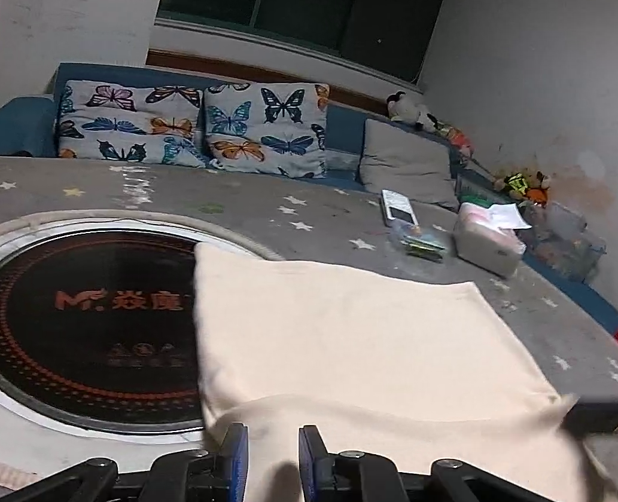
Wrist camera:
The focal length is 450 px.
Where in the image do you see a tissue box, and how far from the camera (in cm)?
(489,244), 57 cm
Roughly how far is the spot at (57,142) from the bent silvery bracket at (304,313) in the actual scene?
I don't see a bent silvery bracket.
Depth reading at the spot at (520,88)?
~251 cm
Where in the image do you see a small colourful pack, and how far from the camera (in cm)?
(420,244), 53 cm
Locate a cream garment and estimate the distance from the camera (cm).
(361,337), 32 cm
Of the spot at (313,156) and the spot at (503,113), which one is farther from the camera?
The spot at (503,113)
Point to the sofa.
(16,128)
